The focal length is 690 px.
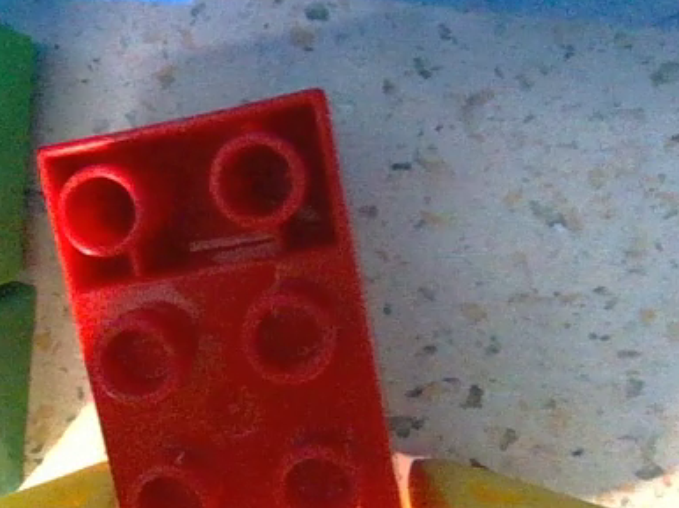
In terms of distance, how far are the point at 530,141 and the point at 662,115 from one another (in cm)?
1.5

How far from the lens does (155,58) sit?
0.285 feet

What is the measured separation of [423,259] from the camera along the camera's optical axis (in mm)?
90

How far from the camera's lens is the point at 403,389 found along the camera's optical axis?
0.093 meters

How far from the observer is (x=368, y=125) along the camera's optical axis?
8.7 centimetres

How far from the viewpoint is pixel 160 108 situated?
0.088 meters

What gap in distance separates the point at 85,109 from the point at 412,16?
44 mm

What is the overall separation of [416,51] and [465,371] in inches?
1.63

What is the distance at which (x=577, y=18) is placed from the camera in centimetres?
8.4

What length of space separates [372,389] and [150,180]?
30 millimetres

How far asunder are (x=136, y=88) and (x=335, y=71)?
0.026 meters

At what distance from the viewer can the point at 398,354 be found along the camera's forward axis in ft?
0.302

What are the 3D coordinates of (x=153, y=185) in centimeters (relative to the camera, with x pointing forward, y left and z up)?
(6.5, 1.8, 0.7)

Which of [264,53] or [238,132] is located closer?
[238,132]

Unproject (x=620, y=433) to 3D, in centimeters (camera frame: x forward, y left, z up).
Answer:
(9.3, -3.6, -2.3)

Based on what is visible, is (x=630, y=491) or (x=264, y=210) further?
(x=630, y=491)

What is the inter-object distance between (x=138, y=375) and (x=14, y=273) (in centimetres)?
3.4

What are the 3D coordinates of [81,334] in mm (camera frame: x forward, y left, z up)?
(65, 25, -8)

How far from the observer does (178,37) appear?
0.283ft

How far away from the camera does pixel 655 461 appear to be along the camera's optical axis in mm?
93
